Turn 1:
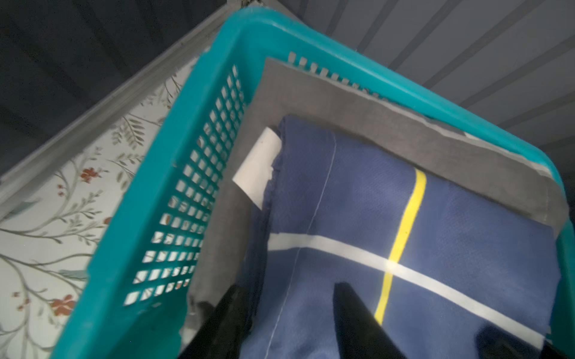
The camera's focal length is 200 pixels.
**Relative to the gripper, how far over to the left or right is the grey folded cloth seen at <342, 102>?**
Right by 1.7 in.

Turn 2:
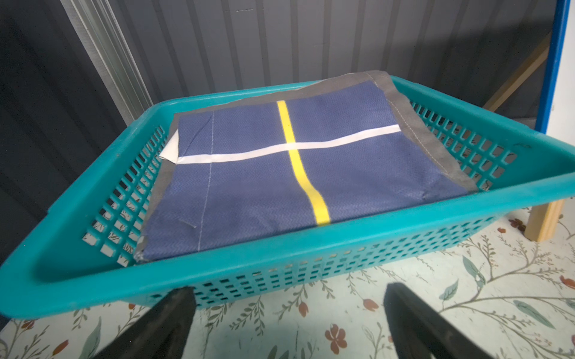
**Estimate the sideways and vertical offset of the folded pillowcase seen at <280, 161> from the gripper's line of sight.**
Left by 0.2 in, up by 0.8 in.

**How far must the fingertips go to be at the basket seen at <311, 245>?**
About 0.9 in.

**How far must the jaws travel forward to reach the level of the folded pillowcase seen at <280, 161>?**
About 3.9 in.

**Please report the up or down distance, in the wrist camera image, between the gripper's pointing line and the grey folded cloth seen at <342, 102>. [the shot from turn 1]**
Up by 2.7 in.

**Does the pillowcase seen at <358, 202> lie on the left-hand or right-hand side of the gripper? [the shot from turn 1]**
Right.

